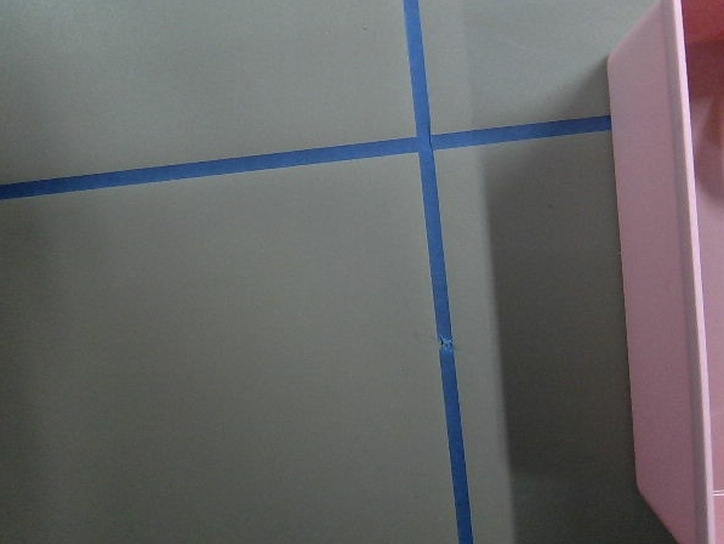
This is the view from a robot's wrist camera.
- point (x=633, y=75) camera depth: 325 mm
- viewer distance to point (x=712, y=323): 372 mm
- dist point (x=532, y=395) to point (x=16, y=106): 399 mm
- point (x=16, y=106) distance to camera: 379 mm
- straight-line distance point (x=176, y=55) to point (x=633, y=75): 286 mm
